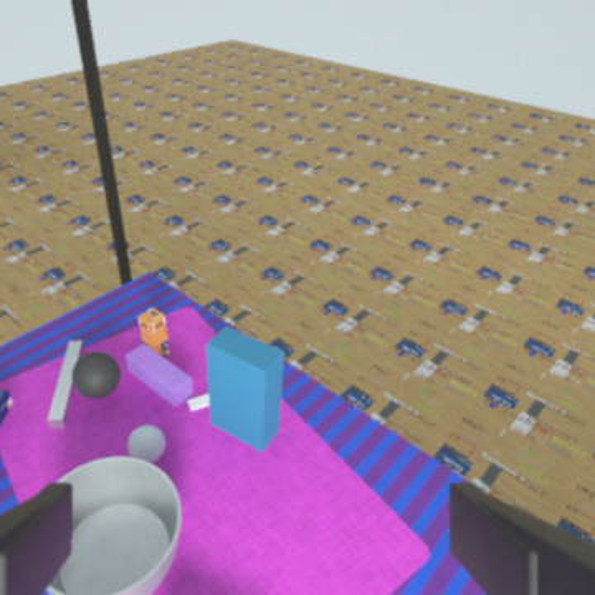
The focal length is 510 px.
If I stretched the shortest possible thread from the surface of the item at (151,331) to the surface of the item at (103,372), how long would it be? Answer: 49 mm.
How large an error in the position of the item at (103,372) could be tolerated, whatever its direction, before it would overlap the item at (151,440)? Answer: 72 mm.
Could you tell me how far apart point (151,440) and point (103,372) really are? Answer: 111 mm.
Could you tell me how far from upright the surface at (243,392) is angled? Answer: 0°.
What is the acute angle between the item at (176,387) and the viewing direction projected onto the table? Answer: 55°.
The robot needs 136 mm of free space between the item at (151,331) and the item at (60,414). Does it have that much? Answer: No.
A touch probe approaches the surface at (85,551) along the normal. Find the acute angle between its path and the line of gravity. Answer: 0°.
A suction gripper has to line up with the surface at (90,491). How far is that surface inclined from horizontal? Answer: 76°.
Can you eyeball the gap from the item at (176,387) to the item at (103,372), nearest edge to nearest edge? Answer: 17 mm.
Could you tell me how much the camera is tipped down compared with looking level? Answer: 37°.
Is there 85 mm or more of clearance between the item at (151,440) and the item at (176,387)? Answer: No.
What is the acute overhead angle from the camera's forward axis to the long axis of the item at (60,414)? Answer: 12°.
